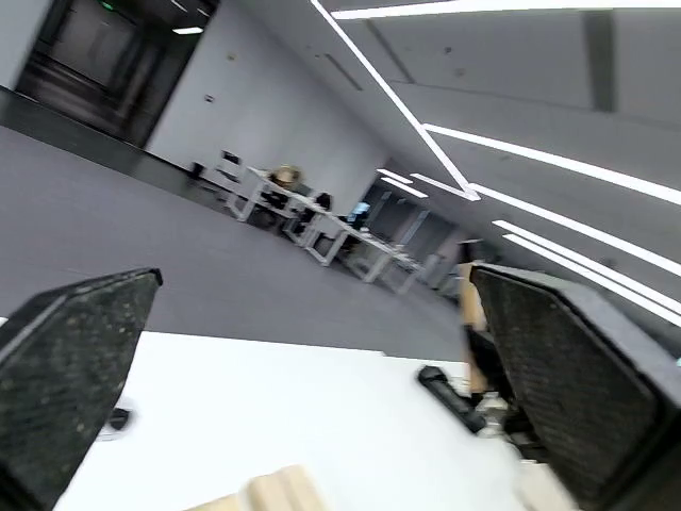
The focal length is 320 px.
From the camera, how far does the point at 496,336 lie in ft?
0.277

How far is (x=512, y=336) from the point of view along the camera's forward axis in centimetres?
7.6

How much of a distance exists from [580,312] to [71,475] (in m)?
0.103

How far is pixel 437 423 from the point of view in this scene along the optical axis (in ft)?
2.433

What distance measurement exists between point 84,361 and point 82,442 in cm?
1.7

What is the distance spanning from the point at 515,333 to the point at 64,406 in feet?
0.308

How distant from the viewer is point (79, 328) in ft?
0.208

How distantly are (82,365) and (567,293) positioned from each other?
0.320 ft

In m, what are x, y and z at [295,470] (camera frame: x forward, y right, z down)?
(0.389, -0.045, 0.248)

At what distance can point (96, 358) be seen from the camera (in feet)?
0.228

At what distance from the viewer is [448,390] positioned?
2.850 ft

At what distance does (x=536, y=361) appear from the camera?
0.068 m

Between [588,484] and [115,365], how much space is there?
0.099 meters

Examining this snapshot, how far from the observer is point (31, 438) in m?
0.052

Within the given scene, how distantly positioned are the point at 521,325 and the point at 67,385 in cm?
9.3

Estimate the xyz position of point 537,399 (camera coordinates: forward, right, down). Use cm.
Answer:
(6.8, 4.3, 2.9)

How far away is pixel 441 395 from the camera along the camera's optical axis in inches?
34.08

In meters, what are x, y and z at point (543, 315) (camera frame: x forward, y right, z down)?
(0.065, 0.042, 0.010)
